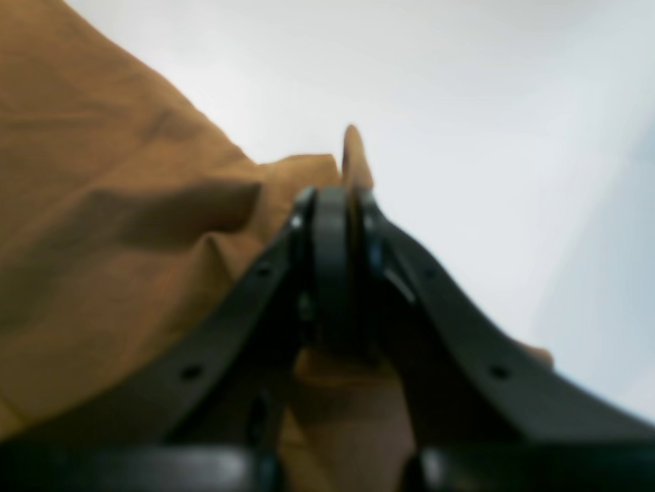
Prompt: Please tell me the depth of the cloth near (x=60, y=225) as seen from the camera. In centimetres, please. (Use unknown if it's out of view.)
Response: Somewhere near 16.3 cm.

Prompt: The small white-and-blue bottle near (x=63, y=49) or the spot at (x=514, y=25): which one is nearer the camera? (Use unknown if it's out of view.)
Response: unknown

